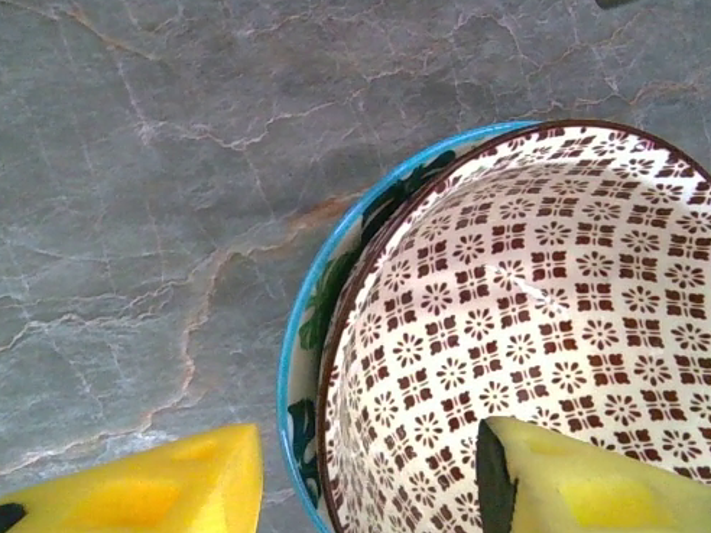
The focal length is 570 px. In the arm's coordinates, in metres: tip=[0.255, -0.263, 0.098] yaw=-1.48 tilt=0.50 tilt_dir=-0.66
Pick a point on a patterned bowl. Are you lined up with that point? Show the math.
Patterned bowl: at (565, 285)
Going straight down, the gripper lands at: (338, 411)
Error right in the picture ≈ 0.080 m
Error up in the picture ≈ 0.013 m
Picture right, in the arm's axes = (cos(yaw), sin(yaw)) = (cos(-1.48), sin(-1.48)) = (0.091, -0.996)
Picture up, in the arm's axes = (-sin(yaw), cos(yaw)) = (0.996, 0.091)
Move = error right × picture right + error up × picture up = 0.080 × (0.091, -0.996) + 0.013 × (0.996, 0.091) = (0.020, -0.078) m
Goal = tip + move = (0.255, -0.263) + (0.020, -0.078) = (0.275, -0.341) m
Length of the move = √(0.020² + (-0.078)²) = 0.081 m
Lined up (within 0.02 m)? 0.081 ≥ 0.02, so no
